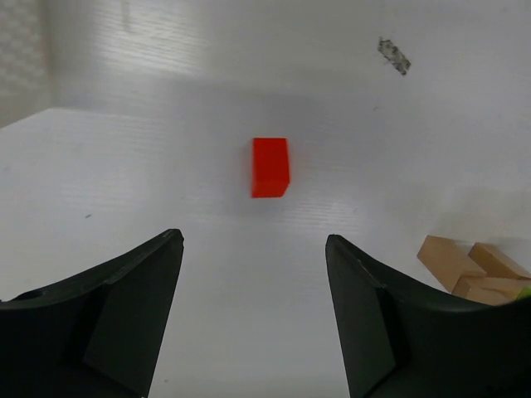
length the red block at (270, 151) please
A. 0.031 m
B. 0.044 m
B.
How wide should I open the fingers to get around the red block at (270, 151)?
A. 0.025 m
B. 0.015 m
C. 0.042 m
A.
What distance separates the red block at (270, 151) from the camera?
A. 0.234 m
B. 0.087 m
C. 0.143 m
A.
